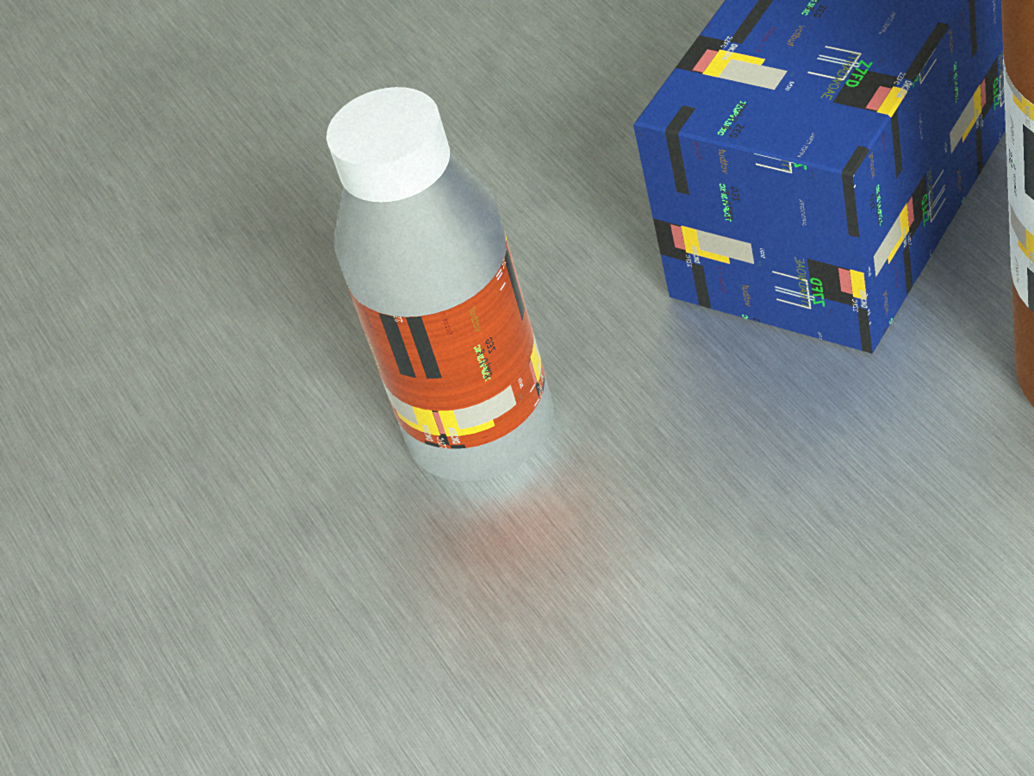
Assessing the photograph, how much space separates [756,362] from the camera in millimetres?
623

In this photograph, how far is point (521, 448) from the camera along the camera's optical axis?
611 millimetres

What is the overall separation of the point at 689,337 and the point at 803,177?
7.9 centimetres

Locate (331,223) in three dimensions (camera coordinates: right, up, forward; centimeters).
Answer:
(-6.2, 5.5, 70.3)

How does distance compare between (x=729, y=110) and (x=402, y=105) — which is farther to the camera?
(x=729, y=110)

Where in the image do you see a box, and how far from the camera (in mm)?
(820,155), 570 mm

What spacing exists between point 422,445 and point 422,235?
3.27 inches

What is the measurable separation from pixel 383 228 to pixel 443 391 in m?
0.058

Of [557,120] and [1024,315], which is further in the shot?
[557,120]

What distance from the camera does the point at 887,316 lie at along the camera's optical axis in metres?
0.618

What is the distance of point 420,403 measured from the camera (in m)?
0.592

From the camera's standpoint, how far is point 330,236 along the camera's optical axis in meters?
0.698

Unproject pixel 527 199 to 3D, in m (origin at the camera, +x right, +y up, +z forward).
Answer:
(0.004, 0.062, 0.691)

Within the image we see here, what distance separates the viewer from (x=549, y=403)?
0.620 metres

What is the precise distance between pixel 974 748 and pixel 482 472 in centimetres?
16.6

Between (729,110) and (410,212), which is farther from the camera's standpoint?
(729,110)

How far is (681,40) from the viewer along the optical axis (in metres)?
0.730

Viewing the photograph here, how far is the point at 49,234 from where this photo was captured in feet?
2.389
